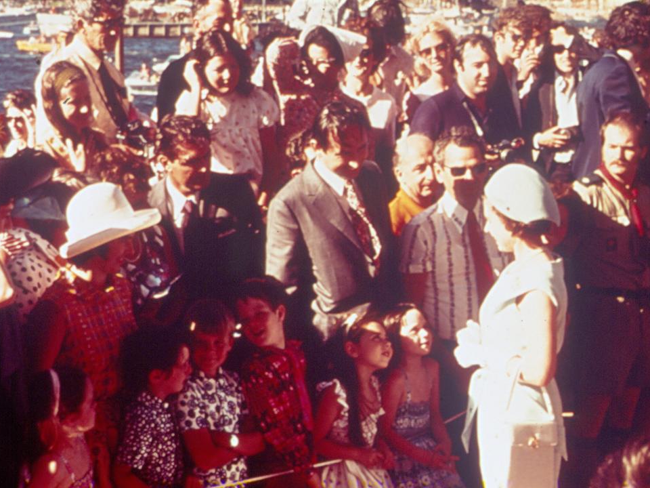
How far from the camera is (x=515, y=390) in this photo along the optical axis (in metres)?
3.41

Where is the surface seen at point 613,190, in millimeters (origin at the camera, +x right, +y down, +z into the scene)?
(1394, -258, 4365)

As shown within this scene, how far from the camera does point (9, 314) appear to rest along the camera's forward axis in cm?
292

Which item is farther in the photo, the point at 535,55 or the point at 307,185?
the point at 535,55

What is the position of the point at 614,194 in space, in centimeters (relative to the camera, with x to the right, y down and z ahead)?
(140, -24, 437)

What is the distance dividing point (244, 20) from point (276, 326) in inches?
143

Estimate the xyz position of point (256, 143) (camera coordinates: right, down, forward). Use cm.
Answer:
(-36, -53, 472)

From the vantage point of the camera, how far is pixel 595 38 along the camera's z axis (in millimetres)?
7480

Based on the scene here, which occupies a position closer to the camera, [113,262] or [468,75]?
[113,262]

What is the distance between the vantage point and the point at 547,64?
20.1ft

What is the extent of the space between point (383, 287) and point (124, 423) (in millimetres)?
1373

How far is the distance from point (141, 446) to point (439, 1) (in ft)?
39.9

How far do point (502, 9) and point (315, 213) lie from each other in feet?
11.3

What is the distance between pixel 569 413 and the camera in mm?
4602

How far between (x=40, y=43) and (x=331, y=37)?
55.8 meters

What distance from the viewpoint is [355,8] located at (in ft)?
22.7

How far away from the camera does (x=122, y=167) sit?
156 inches

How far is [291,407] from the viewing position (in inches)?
140

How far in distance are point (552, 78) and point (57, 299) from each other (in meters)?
4.11

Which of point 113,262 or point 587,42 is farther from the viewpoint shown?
point 587,42

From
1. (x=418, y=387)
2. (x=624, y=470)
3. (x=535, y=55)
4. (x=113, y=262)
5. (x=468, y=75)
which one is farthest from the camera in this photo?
(x=535, y=55)

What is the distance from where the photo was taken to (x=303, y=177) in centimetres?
392

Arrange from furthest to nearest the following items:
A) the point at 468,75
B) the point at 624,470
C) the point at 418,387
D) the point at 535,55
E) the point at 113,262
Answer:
the point at 535,55, the point at 468,75, the point at 418,387, the point at 113,262, the point at 624,470
